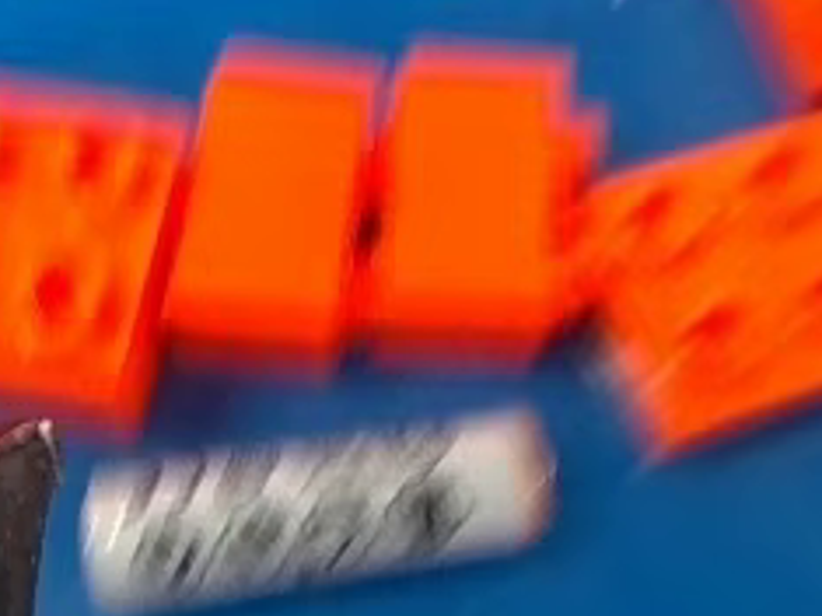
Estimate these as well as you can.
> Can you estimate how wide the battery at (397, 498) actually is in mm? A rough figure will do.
16
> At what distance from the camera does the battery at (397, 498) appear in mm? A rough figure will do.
147
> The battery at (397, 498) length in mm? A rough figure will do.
52
